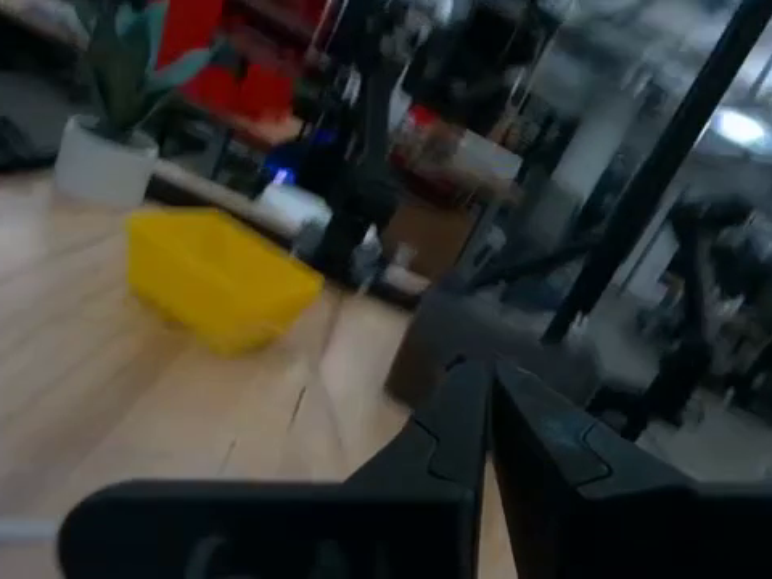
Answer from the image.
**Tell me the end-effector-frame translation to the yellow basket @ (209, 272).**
21.3 cm left, 7.9 cm down, 32.7 cm forward

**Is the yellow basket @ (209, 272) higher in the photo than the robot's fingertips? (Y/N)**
Y

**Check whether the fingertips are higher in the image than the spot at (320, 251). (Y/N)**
N

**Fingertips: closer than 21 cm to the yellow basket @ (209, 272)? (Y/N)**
N

